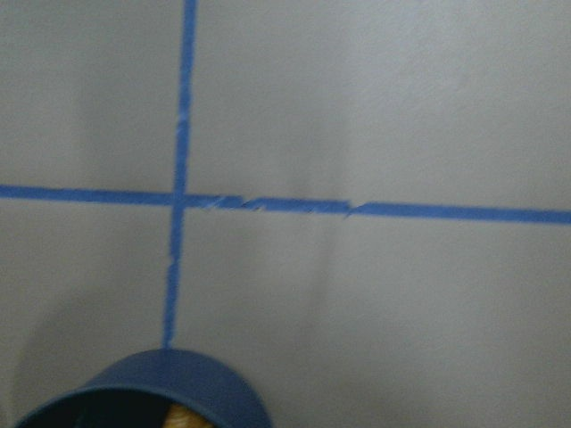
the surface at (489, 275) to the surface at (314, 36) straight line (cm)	21.8
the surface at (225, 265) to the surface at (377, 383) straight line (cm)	14.3
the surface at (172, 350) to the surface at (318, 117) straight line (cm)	20.4
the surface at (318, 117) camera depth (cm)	30.5
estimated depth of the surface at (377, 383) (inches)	12.0
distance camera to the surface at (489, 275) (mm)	300
